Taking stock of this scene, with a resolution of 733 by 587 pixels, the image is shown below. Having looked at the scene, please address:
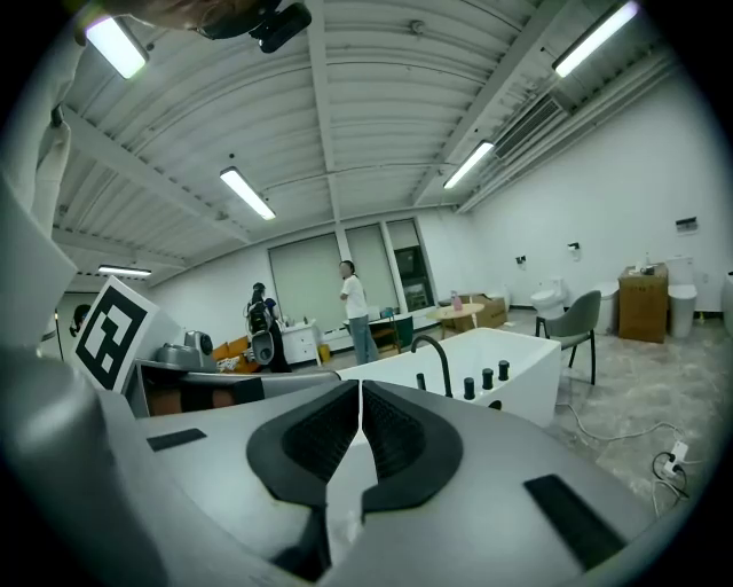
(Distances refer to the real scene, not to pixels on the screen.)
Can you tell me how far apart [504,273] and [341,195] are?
12.094 feet

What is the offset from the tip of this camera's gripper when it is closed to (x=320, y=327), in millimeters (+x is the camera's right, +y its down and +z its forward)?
(-912, 608, 3356)

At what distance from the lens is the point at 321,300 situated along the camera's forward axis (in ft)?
11.41

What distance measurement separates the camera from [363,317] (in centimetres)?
222.9

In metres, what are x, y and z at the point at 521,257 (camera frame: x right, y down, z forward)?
(3.029, -0.729, 2.648)

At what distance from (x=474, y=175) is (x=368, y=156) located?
2270mm

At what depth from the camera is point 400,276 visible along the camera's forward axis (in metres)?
3.75

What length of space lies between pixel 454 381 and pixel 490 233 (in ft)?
11.72

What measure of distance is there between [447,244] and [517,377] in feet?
11.96

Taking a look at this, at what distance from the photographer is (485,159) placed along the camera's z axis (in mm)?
2185

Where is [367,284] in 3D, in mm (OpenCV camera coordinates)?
(43, -213, 3630)

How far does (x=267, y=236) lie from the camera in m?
3.12

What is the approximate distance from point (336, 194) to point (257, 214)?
56.68 inches

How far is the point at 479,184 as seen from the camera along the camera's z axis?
2983 millimetres

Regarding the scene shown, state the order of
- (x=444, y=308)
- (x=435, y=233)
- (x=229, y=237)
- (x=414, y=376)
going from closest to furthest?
(x=414, y=376)
(x=444, y=308)
(x=229, y=237)
(x=435, y=233)

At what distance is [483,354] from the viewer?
3.933 feet

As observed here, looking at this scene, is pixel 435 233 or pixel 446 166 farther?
pixel 435 233

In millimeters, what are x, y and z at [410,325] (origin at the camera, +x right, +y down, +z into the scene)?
(778, 512, 2887)

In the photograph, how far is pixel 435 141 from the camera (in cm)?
181.5

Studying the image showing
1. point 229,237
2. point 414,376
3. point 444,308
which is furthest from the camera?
point 229,237

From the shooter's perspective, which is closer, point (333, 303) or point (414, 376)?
point (414, 376)

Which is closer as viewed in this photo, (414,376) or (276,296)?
(414,376)

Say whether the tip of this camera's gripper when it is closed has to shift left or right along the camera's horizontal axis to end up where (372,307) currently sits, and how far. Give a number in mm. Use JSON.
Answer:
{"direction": "right", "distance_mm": 121}

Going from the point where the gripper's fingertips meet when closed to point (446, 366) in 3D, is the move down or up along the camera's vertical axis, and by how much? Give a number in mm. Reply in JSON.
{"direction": "down", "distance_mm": 213}

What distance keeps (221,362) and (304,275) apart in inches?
94.80

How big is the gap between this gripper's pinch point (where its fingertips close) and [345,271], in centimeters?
219.4

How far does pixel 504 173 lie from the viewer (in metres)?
2.04
